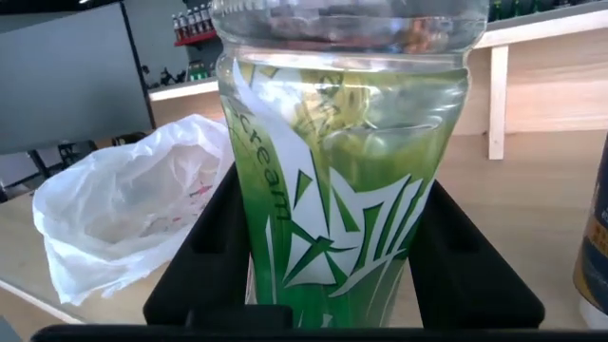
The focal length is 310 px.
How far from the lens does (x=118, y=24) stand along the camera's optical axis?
28.20 inches

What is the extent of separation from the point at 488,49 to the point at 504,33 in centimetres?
9.9

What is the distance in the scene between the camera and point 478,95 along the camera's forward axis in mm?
514

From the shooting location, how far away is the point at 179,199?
0.595 metres

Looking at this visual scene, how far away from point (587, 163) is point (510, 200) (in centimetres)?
12.7

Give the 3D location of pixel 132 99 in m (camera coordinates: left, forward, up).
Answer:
(0.419, 0.762, 0.176)

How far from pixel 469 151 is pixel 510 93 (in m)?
0.110

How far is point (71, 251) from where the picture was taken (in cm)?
37.7

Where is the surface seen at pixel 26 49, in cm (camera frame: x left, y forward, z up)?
(73.7, 82.3, 32.2)

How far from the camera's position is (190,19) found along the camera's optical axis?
6.713 feet

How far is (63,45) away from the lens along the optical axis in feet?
2.563

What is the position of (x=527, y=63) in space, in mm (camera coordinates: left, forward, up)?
(-334, 457, 160)

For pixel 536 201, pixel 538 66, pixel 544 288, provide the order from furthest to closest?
1. pixel 538 66
2. pixel 536 201
3. pixel 544 288

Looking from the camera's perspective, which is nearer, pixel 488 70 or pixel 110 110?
pixel 488 70

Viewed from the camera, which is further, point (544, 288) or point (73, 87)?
point (73, 87)

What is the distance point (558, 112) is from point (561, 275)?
0.319 meters

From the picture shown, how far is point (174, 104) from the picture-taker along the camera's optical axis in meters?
0.898

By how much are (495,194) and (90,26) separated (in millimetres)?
910

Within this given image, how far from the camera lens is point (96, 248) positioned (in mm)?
403

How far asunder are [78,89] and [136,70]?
210 mm

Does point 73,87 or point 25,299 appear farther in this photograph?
point 73,87

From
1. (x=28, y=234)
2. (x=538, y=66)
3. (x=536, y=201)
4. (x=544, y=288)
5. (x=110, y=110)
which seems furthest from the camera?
(x=110, y=110)

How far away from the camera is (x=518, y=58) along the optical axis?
45.9cm
